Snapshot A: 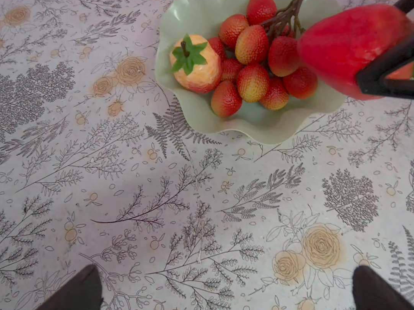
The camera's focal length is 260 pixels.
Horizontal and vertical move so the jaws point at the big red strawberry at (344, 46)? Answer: 7.2 cm to the right, then 6.0 cm up
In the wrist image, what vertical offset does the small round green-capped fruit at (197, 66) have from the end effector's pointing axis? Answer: 2.5 cm up
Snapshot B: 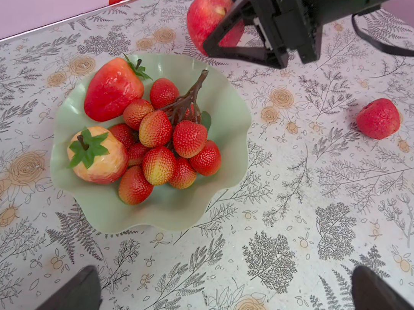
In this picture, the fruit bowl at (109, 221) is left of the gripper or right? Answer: left
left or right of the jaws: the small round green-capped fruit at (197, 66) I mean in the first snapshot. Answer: left
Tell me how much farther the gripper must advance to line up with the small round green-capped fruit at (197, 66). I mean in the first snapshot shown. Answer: 19.8 cm
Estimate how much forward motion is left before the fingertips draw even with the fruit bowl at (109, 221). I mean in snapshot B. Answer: 13.3 cm
